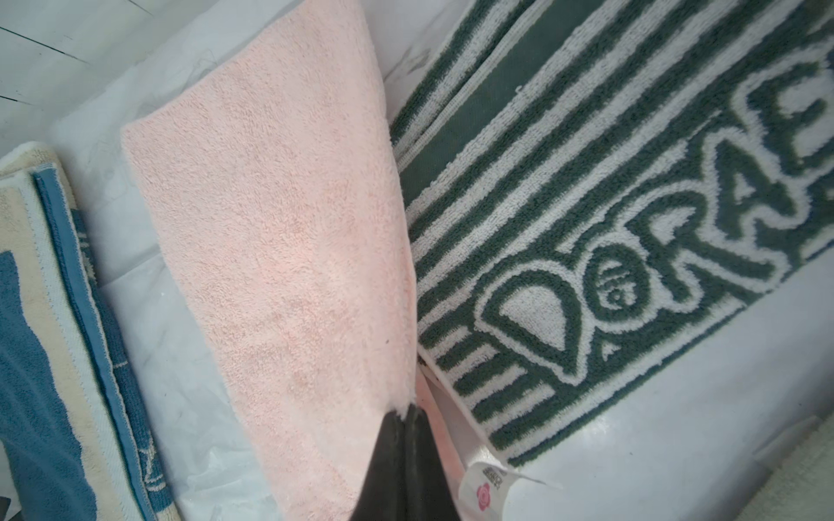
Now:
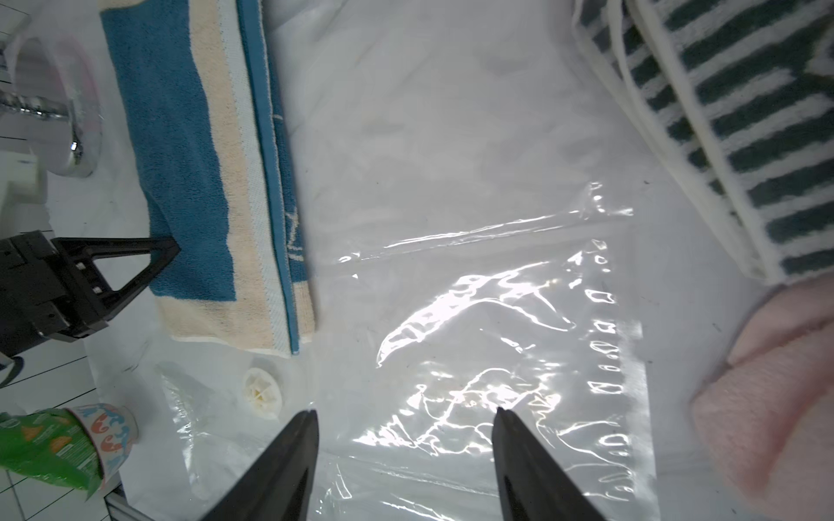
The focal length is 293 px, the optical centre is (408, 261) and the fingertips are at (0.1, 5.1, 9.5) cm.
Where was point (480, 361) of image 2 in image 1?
out of view
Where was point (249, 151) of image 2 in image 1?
[93, 403]
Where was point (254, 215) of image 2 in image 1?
[108, 460]
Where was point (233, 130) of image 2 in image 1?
[75, 384]
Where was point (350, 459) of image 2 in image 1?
out of view
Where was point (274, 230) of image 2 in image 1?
[129, 470]
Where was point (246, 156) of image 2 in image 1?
[91, 406]
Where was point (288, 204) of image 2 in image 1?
[141, 441]
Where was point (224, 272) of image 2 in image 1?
[88, 510]
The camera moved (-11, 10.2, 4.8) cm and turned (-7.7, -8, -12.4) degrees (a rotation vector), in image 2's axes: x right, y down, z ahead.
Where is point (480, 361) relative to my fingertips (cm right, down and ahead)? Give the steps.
Match in image 1: out of view, so can't triangulate
Estimated depth ≈ 20.9 cm
Right of the camera ≈ 5.1 cm
Down from the camera ≈ 6.7 cm
Offset = (right, down, depth) - fingertips = (5.1, 6.7, 20.9) - (0.1, 5.1, 9.5) = (5.0, 1.6, 11.4) cm
Between the fingers? no
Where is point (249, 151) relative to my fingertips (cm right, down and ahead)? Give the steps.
Match in image 1: (93, 403)
Lens distortion: small, but non-square pixels can throw off triangulation
Estimated depth ≈ 24.5 cm
Right of the camera ≈ -13.4 cm
Down from the camera ≈ -8.6 cm
Offset = (right, down, depth) - fingertips = (-13.4, -8.6, 24.5) - (0.1, 5.1, 9.5) = (-13.5, -13.7, 15.0) cm
Between the fingers? no
